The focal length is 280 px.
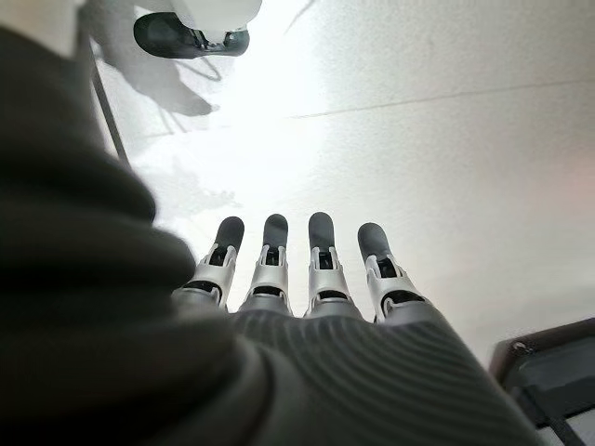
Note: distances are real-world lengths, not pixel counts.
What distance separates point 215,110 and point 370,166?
1.084 feet

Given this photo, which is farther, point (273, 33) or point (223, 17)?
point (273, 33)

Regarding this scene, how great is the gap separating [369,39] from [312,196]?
300 millimetres

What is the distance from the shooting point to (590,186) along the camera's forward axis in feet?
2.160

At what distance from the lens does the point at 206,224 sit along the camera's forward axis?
0.581 m

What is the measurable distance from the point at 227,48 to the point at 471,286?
2.648 ft

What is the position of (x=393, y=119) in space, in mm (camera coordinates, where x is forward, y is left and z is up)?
(549, -239, 211)

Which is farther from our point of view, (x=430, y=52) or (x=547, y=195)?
(x=547, y=195)

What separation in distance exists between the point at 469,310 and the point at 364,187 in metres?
0.506

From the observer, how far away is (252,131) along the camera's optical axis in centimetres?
52.1

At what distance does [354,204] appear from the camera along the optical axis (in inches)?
24.11

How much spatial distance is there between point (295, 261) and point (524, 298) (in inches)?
26.90

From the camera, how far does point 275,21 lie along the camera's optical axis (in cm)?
46.1

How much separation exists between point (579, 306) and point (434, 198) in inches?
26.75

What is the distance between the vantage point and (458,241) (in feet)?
2.223

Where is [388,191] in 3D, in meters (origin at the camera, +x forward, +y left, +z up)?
(0.608, -0.252, 0.074)

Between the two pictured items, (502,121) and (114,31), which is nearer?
(114,31)

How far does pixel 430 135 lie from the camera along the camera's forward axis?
569 mm

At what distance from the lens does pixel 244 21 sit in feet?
0.964

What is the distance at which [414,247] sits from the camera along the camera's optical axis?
671 millimetres

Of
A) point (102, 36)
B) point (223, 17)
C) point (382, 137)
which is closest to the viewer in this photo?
point (223, 17)

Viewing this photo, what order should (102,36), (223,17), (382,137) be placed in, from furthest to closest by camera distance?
(382,137) → (102,36) → (223,17)

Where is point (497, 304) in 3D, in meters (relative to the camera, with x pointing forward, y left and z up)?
(0.774, -0.632, -0.222)
